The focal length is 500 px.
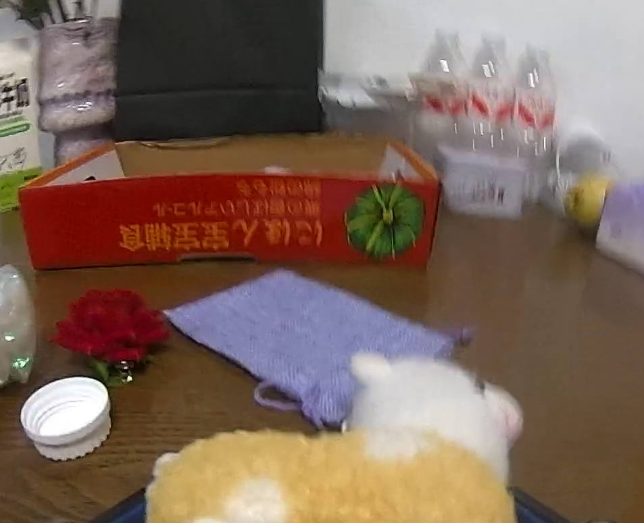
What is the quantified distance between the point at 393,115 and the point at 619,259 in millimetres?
298

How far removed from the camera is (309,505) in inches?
3.62

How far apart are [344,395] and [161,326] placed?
10.8 cm

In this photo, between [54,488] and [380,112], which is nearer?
[54,488]

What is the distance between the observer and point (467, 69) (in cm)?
63.8

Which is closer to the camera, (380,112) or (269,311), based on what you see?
(269,311)

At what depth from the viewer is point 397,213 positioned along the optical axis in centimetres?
36.9

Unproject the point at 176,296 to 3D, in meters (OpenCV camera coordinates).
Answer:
(-0.097, 0.021, 0.327)

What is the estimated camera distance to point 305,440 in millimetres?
111

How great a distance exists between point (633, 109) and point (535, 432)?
645 millimetres

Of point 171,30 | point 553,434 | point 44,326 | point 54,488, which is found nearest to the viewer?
point 54,488

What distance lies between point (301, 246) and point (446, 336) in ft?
0.463

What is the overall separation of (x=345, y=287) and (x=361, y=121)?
12.09 inches

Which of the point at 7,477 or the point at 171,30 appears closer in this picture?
the point at 7,477

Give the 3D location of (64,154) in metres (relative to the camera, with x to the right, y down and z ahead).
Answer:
(-0.344, -0.162, 0.613)

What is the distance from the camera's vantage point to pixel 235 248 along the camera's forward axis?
377 mm

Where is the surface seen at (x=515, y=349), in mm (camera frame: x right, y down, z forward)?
(115, 49, 279)

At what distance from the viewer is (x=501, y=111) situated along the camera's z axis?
2.013 ft

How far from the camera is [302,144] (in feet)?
1.872

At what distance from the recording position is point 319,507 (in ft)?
0.300

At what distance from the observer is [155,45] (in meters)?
0.560

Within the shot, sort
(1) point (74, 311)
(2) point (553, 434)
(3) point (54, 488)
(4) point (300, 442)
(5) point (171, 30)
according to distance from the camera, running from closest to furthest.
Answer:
1. (4) point (300, 442)
2. (3) point (54, 488)
3. (2) point (553, 434)
4. (1) point (74, 311)
5. (5) point (171, 30)

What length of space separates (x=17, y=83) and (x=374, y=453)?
0.664 metres
